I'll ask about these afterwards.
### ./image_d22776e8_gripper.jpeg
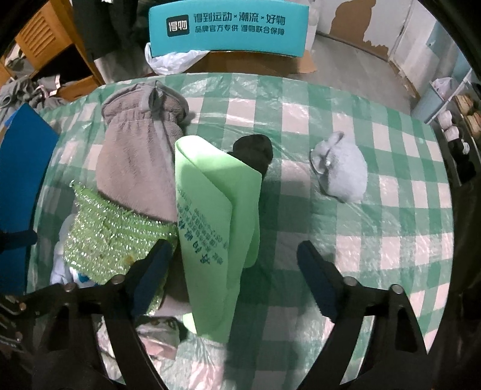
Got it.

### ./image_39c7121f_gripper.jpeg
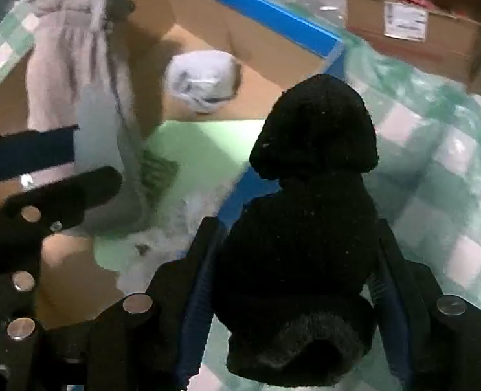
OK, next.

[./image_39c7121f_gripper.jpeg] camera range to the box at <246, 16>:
0.290m
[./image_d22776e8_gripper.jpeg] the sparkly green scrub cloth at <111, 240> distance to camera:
0.109m
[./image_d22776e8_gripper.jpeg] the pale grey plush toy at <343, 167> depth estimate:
0.130m
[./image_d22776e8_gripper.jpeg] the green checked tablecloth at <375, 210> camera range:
0.153m
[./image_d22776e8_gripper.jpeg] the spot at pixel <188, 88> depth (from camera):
0.193m
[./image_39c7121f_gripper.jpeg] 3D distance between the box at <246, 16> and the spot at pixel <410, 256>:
0.224m
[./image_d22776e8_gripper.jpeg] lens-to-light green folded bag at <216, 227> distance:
0.111m
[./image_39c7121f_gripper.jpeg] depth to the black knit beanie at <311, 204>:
0.096m
